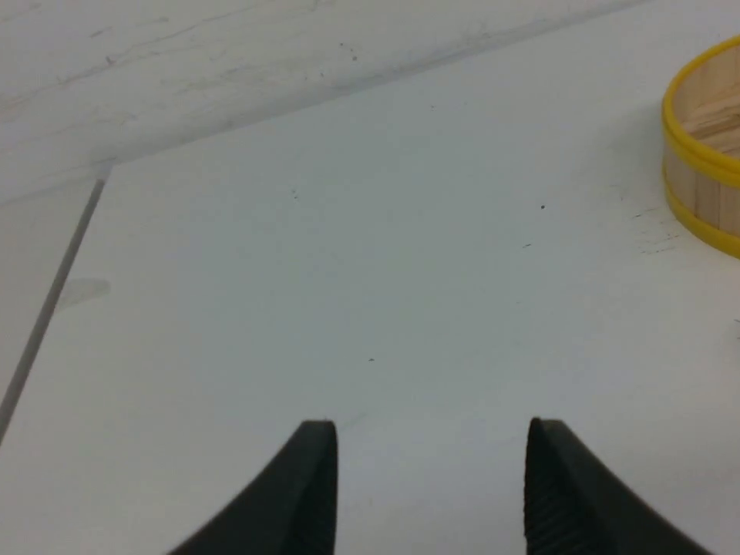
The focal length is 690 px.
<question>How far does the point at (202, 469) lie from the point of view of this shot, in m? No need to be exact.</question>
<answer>The point at (202, 469) is at a depth of 0.44m.</answer>
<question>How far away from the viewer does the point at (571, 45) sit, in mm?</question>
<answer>The camera sees the point at (571, 45) at a depth of 740mm.</answer>
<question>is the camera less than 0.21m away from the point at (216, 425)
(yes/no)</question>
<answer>no</answer>
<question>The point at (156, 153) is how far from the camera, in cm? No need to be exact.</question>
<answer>The point at (156, 153) appears at a camera distance of 88cm.</answer>
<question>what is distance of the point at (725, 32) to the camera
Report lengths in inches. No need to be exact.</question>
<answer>Looking through the camera, the point at (725, 32) is about 26in away.</answer>
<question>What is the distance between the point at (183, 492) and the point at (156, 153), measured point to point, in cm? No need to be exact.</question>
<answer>A straight line from the point at (183, 492) to the point at (156, 153) would be 55cm long.</answer>
